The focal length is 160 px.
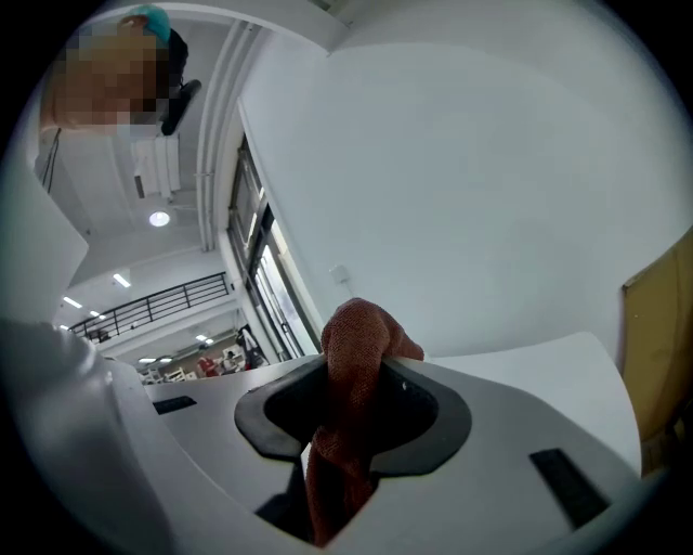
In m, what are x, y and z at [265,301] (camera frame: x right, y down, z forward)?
(-1.762, 0.509, 3.054)

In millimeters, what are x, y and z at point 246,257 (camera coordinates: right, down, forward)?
(-2109, -379, 2887)

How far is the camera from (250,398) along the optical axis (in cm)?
5.0

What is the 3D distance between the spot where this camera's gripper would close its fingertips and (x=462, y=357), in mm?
530

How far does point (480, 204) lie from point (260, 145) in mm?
1773

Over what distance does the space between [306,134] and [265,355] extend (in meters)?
4.26

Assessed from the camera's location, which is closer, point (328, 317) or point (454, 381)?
point (454, 381)

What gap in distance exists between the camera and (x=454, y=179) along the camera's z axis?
0.41m

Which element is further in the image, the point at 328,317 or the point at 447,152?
the point at 328,317

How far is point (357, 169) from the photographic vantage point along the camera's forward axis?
2.060 feet

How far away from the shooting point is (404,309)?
0.66 metres

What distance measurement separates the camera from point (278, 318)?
2.54 m

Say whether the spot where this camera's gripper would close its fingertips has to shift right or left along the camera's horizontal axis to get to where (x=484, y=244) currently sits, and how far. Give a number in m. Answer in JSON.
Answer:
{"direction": "right", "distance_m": 0.390}

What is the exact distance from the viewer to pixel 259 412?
4.4 cm

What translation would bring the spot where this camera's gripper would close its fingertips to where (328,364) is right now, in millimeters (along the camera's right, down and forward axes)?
(-7, -2, -18)

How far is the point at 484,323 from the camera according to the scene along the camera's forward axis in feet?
1.43

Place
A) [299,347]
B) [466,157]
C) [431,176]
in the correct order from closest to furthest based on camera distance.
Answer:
[466,157] < [431,176] < [299,347]

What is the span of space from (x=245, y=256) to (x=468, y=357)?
3.77m

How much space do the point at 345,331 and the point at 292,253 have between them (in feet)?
3.79

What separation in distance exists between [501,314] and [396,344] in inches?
20.43

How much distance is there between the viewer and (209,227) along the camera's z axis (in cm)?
361.2

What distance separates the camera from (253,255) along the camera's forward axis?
8.761ft

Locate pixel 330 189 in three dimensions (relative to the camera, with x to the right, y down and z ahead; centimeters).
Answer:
(-11.3, -44.0, 76.2)

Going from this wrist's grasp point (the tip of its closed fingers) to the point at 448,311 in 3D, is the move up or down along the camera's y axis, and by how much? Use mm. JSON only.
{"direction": "down", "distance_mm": 69}

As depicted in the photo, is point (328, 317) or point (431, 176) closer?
point (431, 176)

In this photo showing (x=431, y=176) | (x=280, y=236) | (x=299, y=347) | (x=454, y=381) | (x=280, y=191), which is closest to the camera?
(x=454, y=381)

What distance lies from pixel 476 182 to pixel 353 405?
574mm
